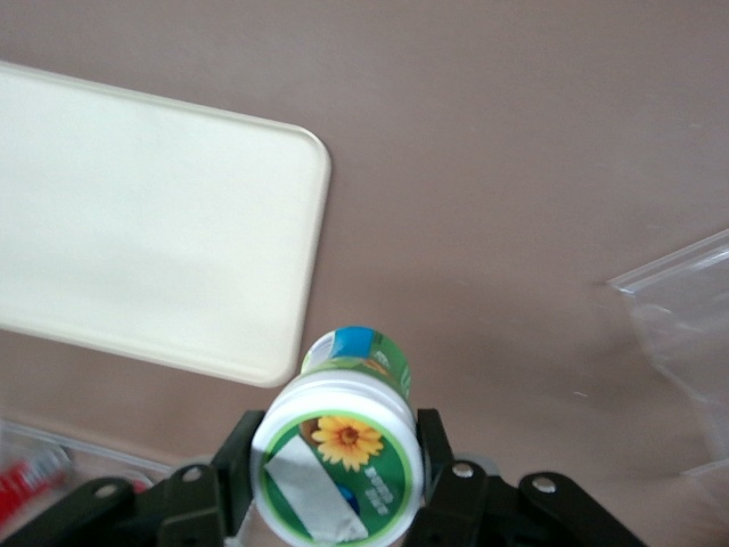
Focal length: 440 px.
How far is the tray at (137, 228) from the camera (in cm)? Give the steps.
Real size ≈ 27.6 cm
Opposite edges: (117, 353), (172, 100)
Size in the image = sqrt((172 - 117)^2 + (353 - 100)^2) = 259 px
Depth = focal length * real size / size in the image = 440 * 27.6 / 259 = 46.9 cm
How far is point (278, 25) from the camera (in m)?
0.399
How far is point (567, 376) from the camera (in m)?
0.455
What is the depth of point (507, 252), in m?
0.431
